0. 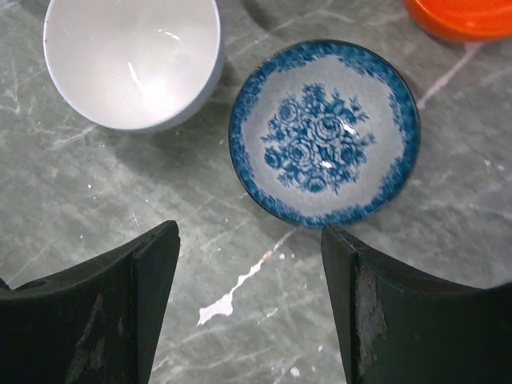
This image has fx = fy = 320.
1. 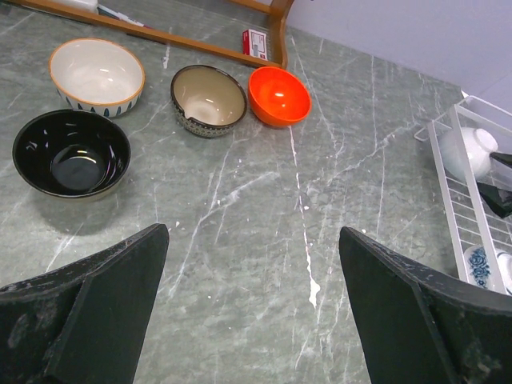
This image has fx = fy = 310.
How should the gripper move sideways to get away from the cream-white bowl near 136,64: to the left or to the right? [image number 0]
Right
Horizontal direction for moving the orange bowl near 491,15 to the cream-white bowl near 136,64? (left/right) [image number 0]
Left
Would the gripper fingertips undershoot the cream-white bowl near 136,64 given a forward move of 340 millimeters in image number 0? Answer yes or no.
No
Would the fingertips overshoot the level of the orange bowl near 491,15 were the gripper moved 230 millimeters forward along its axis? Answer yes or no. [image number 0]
Yes
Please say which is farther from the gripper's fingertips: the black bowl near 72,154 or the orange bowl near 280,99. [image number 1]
The orange bowl
